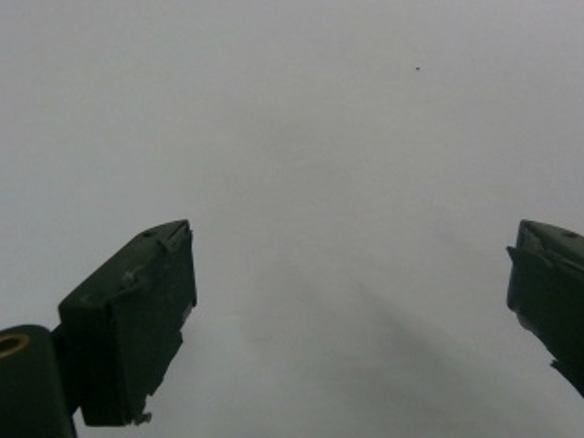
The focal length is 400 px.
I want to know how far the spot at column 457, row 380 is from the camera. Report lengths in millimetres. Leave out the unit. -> 120
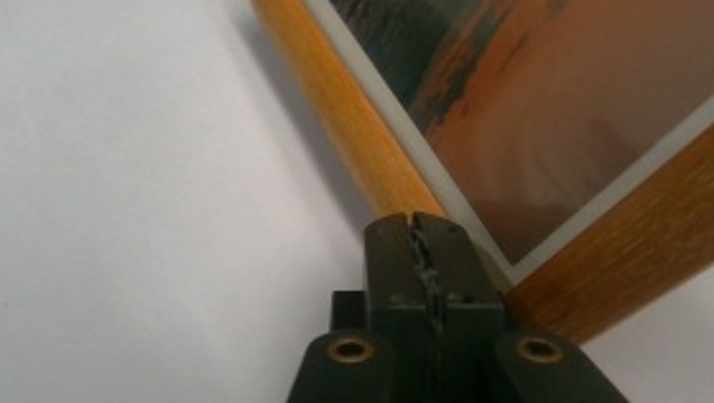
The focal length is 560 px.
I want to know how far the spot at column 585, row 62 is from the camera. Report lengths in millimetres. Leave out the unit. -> 87
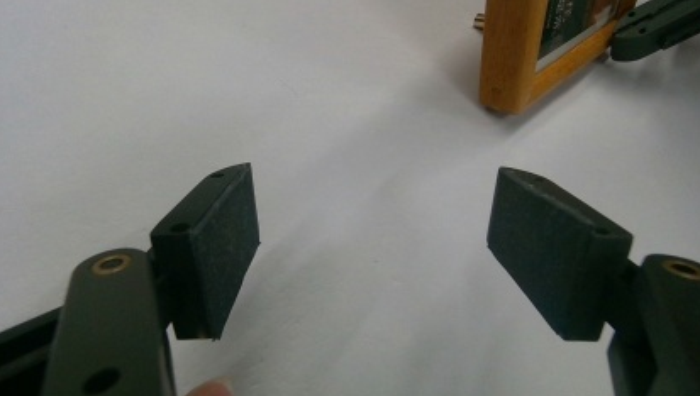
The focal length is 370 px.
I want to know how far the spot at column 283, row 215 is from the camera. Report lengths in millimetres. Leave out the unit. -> 136
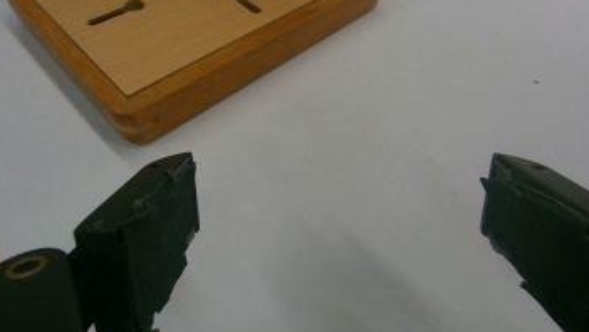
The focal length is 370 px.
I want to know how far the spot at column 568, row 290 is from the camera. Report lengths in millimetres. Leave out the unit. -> 67
